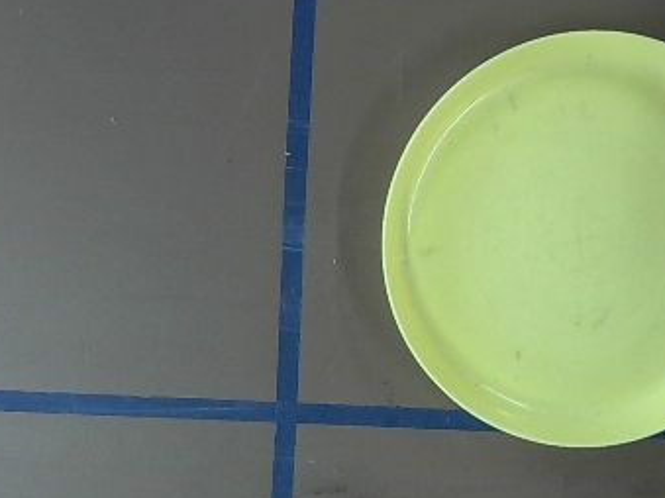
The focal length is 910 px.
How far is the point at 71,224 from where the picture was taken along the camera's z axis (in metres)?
0.417

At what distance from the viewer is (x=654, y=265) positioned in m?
0.416

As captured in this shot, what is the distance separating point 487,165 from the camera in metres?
0.411

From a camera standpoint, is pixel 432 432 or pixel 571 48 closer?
pixel 571 48

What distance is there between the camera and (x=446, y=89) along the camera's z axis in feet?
1.351

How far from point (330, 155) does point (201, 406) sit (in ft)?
0.432

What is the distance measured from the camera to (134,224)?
41.7 centimetres

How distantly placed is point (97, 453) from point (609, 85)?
0.953ft

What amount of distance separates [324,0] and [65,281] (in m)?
0.173

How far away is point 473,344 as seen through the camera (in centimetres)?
41.8

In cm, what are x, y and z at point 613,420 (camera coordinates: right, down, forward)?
(13.0, 8.0, 41.6)

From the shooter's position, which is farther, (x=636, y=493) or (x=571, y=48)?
(x=636, y=493)

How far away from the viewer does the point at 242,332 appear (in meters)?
0.422

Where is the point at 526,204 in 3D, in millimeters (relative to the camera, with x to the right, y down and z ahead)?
(89, -20, 413)

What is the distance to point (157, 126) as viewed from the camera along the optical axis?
0.413 m

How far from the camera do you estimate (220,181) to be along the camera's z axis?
16.34 inches

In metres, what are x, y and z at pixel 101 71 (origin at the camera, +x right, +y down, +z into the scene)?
(-0.103, -0.079, 0.410)

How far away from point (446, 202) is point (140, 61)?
15.1cm

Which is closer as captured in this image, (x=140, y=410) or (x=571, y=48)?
(x=571, y=48)

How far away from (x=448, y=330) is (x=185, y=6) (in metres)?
0.188

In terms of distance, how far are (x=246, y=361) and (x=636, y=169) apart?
0.657ft
